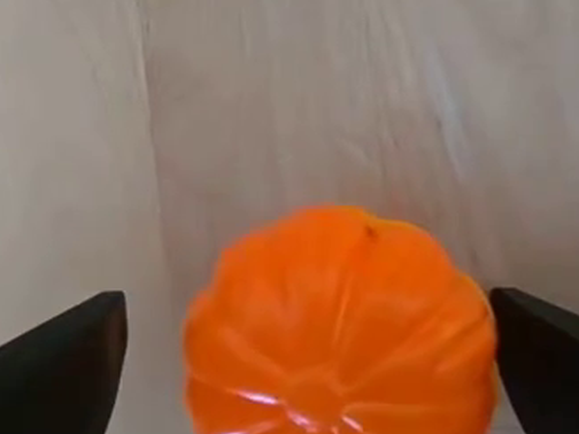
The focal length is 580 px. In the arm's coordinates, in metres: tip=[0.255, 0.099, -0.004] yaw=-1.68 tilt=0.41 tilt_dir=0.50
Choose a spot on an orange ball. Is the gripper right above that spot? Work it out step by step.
Orange ball: pixel (339, 358)
Where the gripper would land: (307, 312)
Offset right in the picture ≈ 0.008 m
Offset up in the picture ≈ -0.001 m
Picture right, in the arm's axes = (cos(yaw), sin(yaw)) = (cos(-1.68), sin(-1.68)) = (-0.109, -0.994)
Picture up, in the arm's axes = (-sin(yaw), cos(yaw)) = (0.994, -0.109)
Move = offset right × picture right + offset up × picture up = 0.008 × (-0.109, -0.994) + (-0.001) × (0.994, -0.109) = (-0.002, -0.008) m
Goal = tip + move = (0.255, 0.099) + (-0.002, -0.008) = (0.253, 0.091) m
Distance to move = √((-0.002)² + (-0.008)²) = 0.008 m
Lined up (within 0.02 m)? 0.008 < 0.02, so yes
